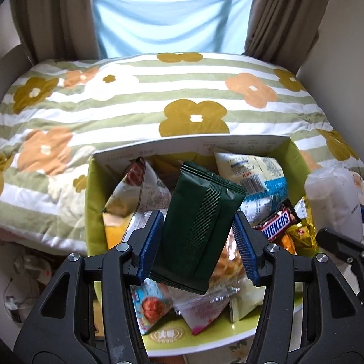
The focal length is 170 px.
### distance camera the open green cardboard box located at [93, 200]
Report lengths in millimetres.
around 198 mm

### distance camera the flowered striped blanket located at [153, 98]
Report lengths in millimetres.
around 702 mm

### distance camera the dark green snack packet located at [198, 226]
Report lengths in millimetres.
around 113 mm

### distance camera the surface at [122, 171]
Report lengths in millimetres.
around 254 mm

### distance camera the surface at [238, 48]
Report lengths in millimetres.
around 960 mm

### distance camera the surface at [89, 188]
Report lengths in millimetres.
around 193 mm

